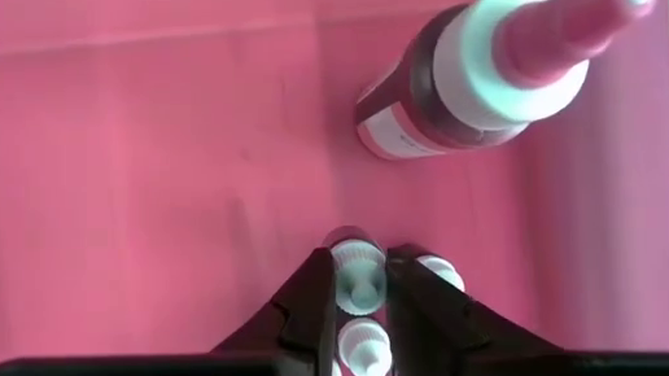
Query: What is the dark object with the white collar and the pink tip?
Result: It is a bottle with a nozzle-like top.
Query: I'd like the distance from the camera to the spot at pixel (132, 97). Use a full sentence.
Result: The estimated depth of the spot at pixel (132, 97) from the camera is 165 mm.
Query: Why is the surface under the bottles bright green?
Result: It isn't green; it's pink.
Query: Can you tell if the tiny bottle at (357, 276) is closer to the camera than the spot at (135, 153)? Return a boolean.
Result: true
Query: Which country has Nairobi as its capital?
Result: Nairobi is the capital of Kenya.
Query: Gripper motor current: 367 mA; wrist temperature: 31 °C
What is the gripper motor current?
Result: The gripper motor current is 367 mA.
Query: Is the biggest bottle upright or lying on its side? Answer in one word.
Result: Upright
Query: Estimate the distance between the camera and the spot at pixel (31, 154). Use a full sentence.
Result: The camera is separated from the spot at pixel (31, 154) by 161 mm.
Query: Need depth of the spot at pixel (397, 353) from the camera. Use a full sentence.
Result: The spot at pixel (397, 353) lies at roughly 90 mm from the camera.
